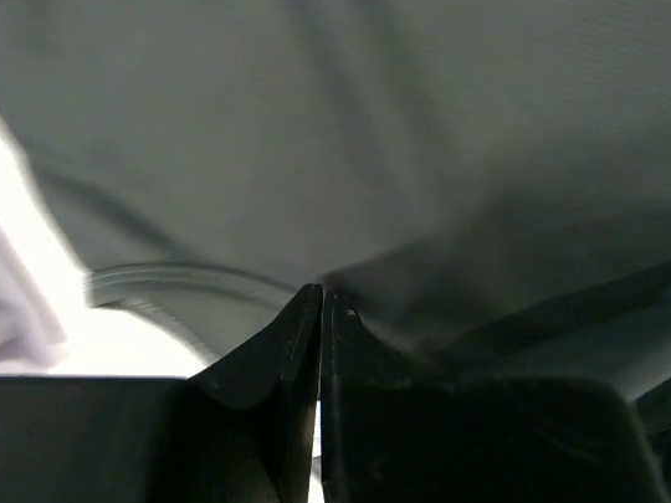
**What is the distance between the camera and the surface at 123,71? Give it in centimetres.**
15.3 centimetres

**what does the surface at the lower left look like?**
Bright white, blurry surface

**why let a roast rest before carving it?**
Resting lets the juices settle back into the meat so fewer run out when you cut it.

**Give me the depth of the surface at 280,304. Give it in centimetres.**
17.0 centimetres

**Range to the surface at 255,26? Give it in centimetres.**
13.0 centimetres

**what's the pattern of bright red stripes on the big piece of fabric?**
No red stripes, it's plain dark grey.

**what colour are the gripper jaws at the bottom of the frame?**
The gripper jaws are black.

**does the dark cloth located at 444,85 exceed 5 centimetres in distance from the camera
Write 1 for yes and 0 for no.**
1

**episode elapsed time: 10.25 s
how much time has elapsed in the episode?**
10.25 s

